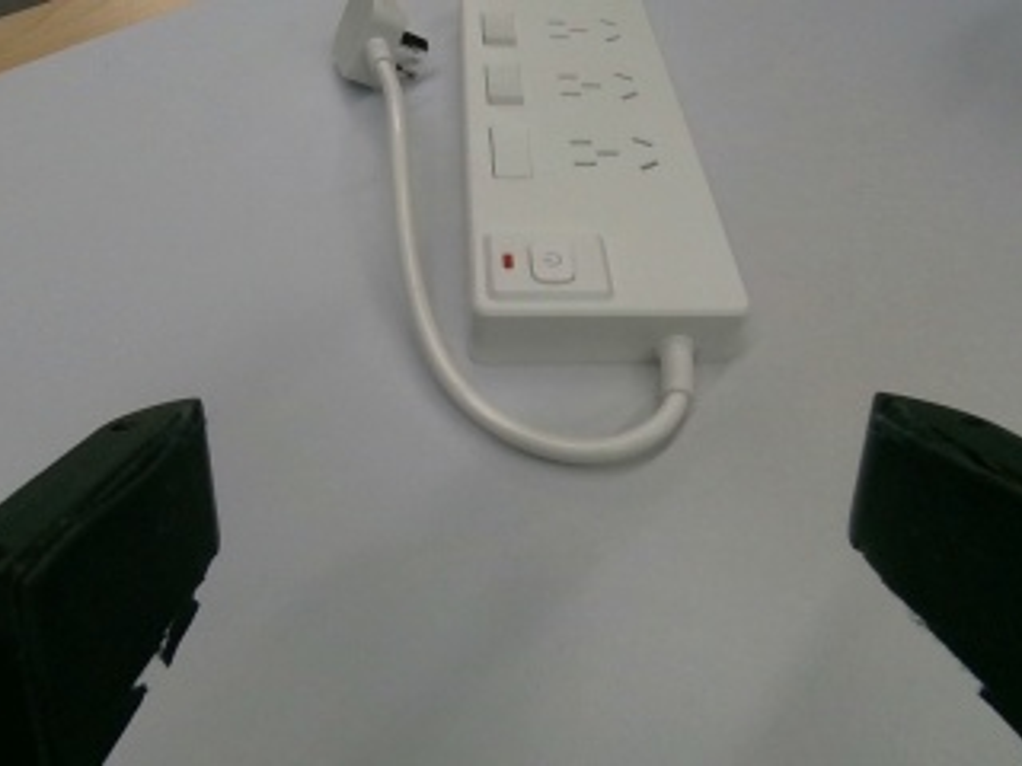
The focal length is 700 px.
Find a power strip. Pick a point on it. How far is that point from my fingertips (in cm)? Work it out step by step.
Where the fingertips would meet: pixel (519, 429), depth ≈ 11.4 cm
Power strip: pixel (602, 266), depth ≈ 21.7 cm
Forward = object depth - fingertip depth = 21.7 - 11.4 = 10.3 cm
Right of the fingertips ≈ 3.5 cm
Down from the fingertips ≈ -4.4 cm
Straight-line distance = √(forward² + right² + down²) = √(10.3² + 3.5² + (-4.4)²) = 11.7 cm
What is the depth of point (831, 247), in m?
0.26
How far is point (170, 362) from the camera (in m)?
0.22
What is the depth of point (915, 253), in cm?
26.2
